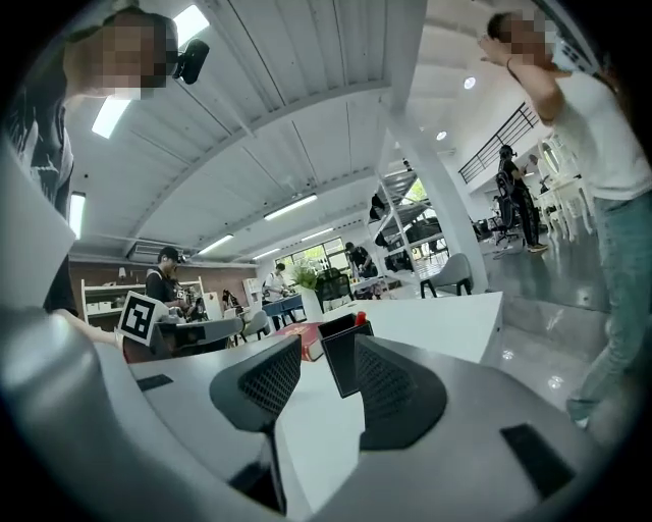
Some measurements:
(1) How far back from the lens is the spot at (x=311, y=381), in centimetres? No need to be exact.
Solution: About 28 cm
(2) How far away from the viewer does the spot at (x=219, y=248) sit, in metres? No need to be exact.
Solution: About 4.15 m
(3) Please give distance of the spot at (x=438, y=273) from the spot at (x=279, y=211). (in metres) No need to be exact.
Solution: About 2.88 m
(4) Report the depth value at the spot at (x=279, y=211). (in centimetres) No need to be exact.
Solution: About 298 cm
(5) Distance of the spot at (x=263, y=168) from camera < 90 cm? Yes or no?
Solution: No
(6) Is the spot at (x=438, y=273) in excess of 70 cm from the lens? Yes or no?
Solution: Yes
